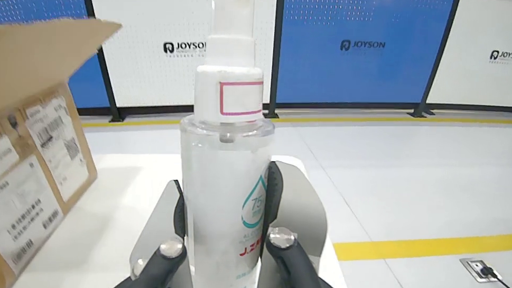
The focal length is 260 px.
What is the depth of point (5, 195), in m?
0.249
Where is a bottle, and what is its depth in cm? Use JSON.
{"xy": [226, 139], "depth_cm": 9.0}
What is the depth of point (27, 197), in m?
0.276
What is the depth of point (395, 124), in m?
2.121
